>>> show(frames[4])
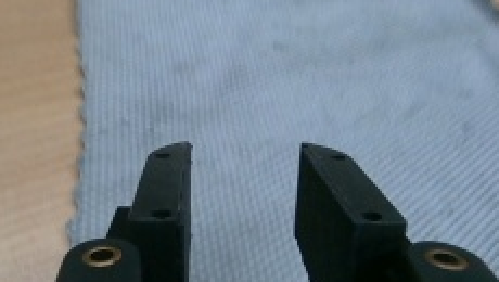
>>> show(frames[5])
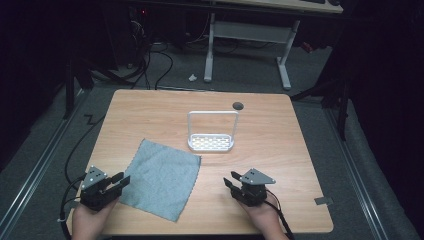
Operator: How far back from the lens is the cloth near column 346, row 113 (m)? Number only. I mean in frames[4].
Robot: 0.228
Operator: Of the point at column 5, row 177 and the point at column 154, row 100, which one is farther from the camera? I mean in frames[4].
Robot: point at column 154, row 100
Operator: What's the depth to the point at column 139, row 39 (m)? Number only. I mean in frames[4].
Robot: 0.233
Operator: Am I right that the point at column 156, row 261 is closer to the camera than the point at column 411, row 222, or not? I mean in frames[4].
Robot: Yes
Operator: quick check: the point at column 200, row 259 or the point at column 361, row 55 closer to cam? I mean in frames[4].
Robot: point at column 200, row 259
